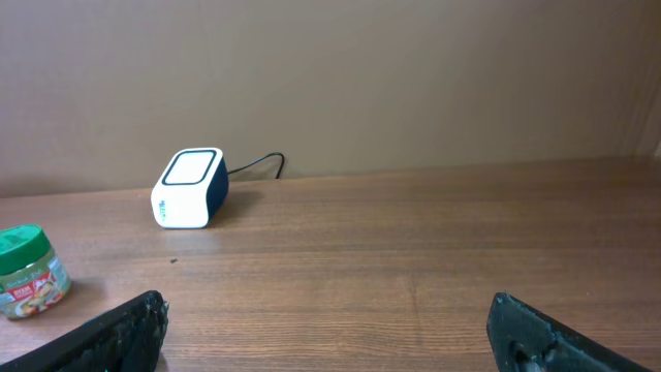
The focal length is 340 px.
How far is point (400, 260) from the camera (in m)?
0.400
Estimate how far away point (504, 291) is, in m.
0.342
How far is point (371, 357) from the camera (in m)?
0.287
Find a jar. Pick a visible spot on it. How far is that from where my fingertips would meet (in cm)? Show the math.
Where the fingertips would meet: at (326, 308), depth: about 9.5 cm
Jar: at (35, 282), depth: about 35.7 cm
Forward = object depth - fingertip depth = 35.7 - 9.5 = 26.2 cm
Right of the fingertips: about -31.3 cm
Down from the fingertips: about 7.0 cm
Straight-line distance = sqrt(forward^2 + right^2 + down^2) = sqrt(26.2^2 + (-31.3)^2 + 7.0^2) = 41.4 cm
